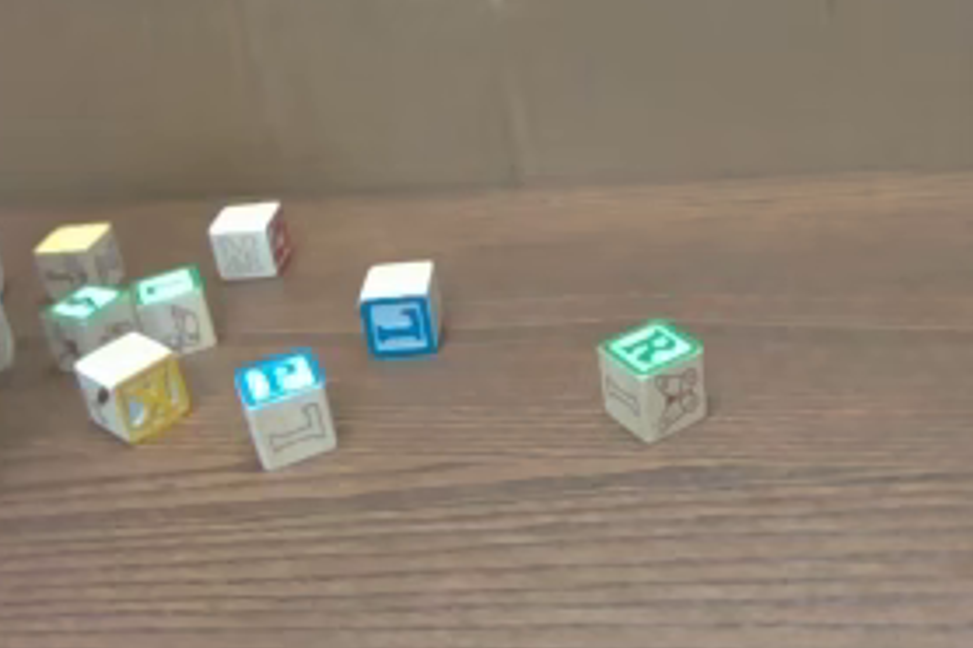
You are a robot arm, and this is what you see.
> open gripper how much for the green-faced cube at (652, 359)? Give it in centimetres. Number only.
4.2
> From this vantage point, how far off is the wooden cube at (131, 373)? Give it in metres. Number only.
0.455
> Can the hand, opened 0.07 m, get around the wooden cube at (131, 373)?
yes
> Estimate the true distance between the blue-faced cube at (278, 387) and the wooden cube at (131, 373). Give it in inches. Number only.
2.7
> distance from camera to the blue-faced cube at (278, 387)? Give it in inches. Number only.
17.1
